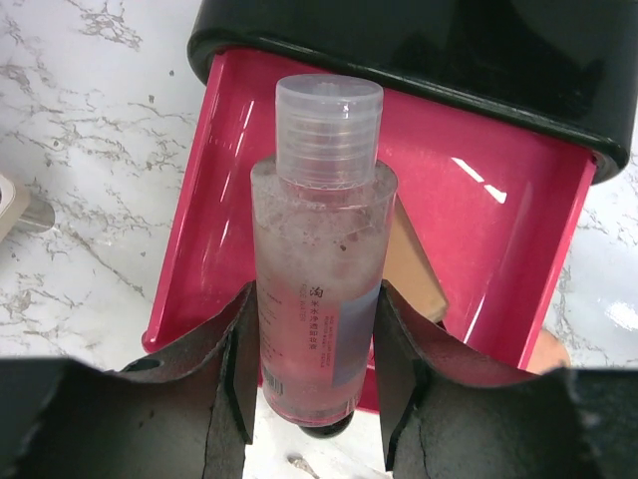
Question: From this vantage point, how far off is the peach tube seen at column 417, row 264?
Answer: About 174 mm

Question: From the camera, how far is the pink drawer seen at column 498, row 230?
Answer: About 203 mm

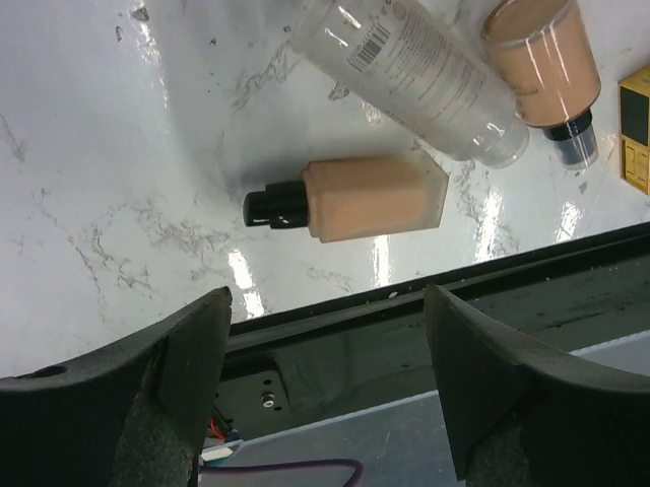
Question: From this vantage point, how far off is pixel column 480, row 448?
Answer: About 95 mm

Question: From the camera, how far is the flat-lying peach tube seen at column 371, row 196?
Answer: About 193 mm

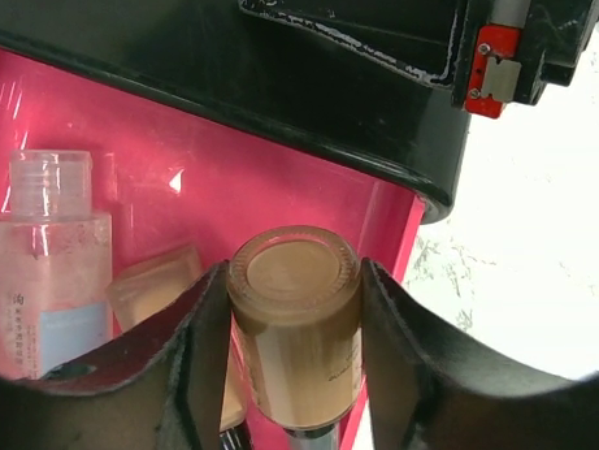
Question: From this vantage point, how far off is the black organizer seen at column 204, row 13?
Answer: About 166 mm

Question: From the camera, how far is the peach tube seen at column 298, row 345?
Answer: About 134 mm

